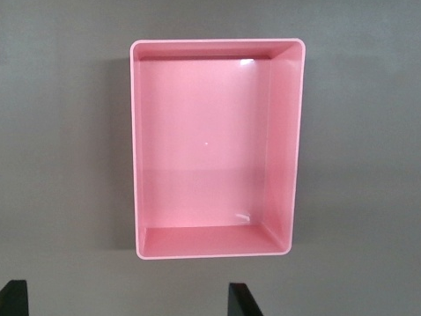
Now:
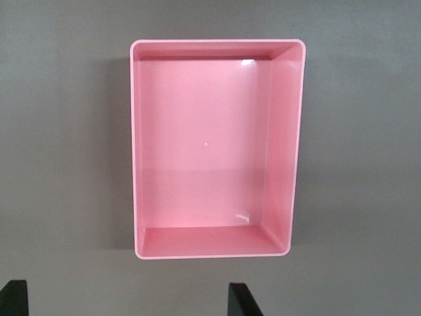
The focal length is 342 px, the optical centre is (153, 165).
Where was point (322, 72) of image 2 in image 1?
[322, 71]
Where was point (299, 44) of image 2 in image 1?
[298, 43]
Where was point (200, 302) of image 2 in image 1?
[201, 302]
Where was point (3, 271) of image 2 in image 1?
[3, 271]
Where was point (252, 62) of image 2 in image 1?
[251, 61]
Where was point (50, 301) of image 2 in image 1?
[51, 302]
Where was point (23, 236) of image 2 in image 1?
[23, 237]
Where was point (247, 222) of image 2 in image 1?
[247, 221]
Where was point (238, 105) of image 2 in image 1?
[238, 104]
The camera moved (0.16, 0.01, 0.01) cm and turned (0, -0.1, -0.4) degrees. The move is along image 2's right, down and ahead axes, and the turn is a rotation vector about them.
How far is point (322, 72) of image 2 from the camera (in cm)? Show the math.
Match in image 1: (322, 71)
Lens distortion: small
Corrected for the turn = (322, 71) rotated by (0, 0.1, 0.4) degrees = (323, 72)
Parallax in x = 323 - 322 = 1 px, too small to triangulate
Depth ≈ 56.8 cm
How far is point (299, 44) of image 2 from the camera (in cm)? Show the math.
Match in image 1: (298, 43)
Lens distortion: small
Corrected for the turn = (298, 43) rotated by (0, 0.1, 0.4) degrees = (300, 44)
Parallax in x = 300 - 299 = 1 px, too small to triangulate
Depth ≈ 47.1 cm
